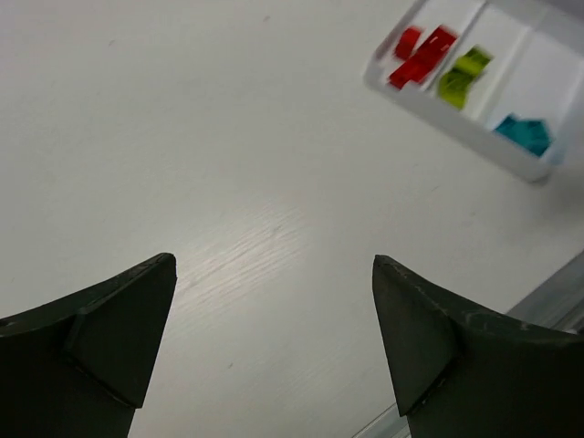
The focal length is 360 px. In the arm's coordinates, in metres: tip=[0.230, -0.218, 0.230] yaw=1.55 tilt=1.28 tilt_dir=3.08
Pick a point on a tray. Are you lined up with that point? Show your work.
Tray: pixel (456, 128)
Spot straight below the gripper: (252, 325)
Error right in the image ≈ 0.242 m
Error up in the image ≈ 0.238 m
Image right, in the arm's axes = (cos(yaw), sin(yaw)) = (cos(1.55), sin(1.55)) = (0.021, 1.000)
Image up, in the arm's axes = (-sin(yaw), cos(yaw)) = (-1.000, 0.021)
Move = error right · image right + error up · image up = 0.242 · (0.021, 1.000) + 0.238 · (-1.000, 0.021) = (-0.233, 0.247) m
New position = tip + move = (0.230, -0.218) + (-0.233, 0.247) = (-0.003, 0.029) m
Length of the move = √((-0.233)² + 0.247²) = 0.340 m
Lined up (within 0.02 m)? 0.340 ≥ 0.02, so no
